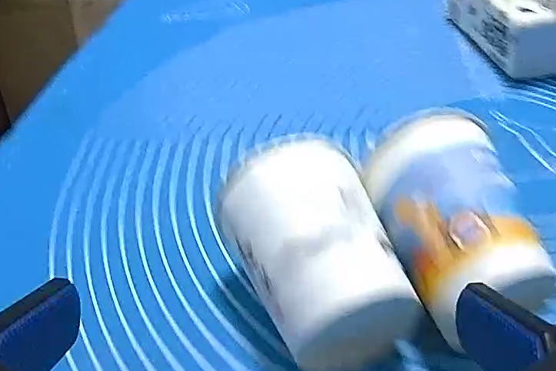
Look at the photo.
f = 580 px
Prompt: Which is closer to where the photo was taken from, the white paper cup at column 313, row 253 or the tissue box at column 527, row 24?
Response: The white paper cup

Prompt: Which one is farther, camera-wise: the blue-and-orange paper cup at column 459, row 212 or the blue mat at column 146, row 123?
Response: The blue mat

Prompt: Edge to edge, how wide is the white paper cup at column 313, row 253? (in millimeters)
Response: 53 millimeters

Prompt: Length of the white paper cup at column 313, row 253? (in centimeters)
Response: 9.5 centimeters

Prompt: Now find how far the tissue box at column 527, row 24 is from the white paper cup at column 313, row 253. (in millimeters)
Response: 266 millimeters

